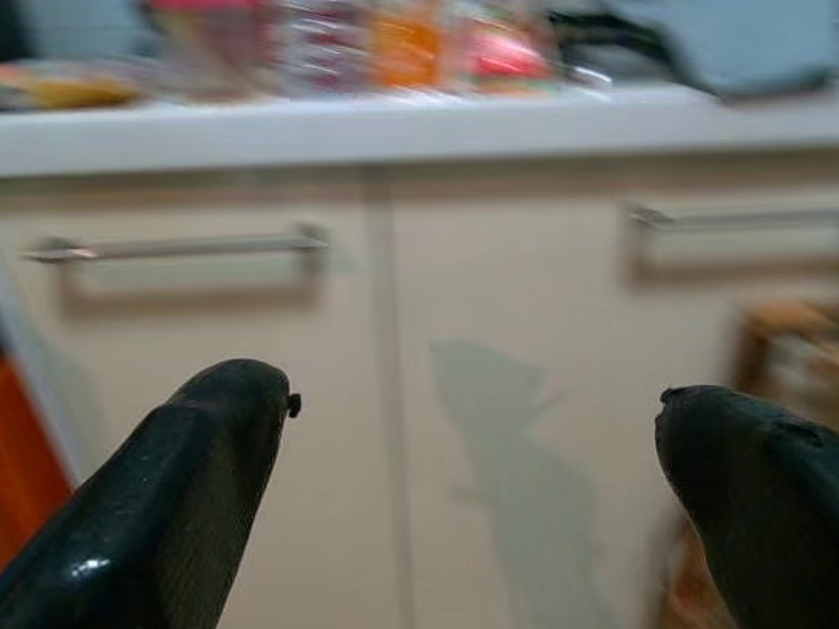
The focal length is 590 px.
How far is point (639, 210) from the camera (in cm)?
45.0
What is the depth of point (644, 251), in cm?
46.5
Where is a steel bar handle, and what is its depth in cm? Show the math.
Pixel: (57, 252)
Opposite edges: (23, 253), (321, 238)
Size in the image = sqrt((321 - 23)**2 + (253 - 238)**2) = 298 px
True size ~ 21.2 cm
Depth = focal length * true size / size in the image = 590 * 21.2 / 298 = 42.0 cm
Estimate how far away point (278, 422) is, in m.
0.099
